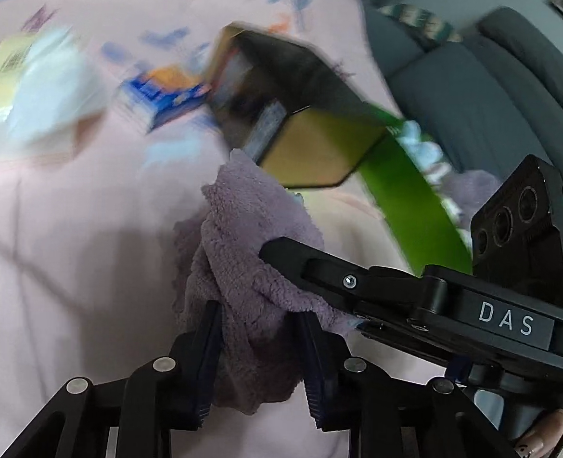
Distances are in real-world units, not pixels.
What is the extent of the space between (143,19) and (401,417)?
525mm

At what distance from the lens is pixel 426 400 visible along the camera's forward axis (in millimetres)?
63

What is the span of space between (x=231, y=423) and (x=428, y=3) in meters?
1.671

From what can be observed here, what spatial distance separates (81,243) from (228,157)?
0.493 ft

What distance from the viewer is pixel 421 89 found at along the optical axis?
29.28 inches

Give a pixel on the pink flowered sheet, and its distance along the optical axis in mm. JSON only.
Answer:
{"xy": [22, 263], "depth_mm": 121}

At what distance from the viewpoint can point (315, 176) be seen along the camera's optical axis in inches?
10.84

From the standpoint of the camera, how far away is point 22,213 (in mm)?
135

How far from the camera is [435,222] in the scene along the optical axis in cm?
27.8

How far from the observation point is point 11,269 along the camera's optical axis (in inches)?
4.52

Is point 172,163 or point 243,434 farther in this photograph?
point 172,163

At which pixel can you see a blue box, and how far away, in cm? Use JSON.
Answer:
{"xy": [162, 95], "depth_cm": 22.0}

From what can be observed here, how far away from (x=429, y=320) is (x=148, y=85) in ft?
0.844

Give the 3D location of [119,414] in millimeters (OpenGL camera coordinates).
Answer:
(-43, -50, -60)

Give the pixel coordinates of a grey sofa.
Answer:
(503, 95)

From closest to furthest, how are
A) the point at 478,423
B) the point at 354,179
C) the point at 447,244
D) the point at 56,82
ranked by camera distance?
the point at 478,423 < the point at 56,82 < the point at 447,244 < the point at 354,179

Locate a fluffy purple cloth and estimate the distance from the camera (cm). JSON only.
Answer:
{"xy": [243, 250], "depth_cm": 11.6}

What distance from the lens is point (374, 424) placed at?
0.178 feet

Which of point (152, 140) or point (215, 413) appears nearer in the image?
point (215, 413)

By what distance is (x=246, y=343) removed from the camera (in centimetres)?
10.7

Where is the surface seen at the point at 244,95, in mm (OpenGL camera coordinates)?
(-29, 109, -223)
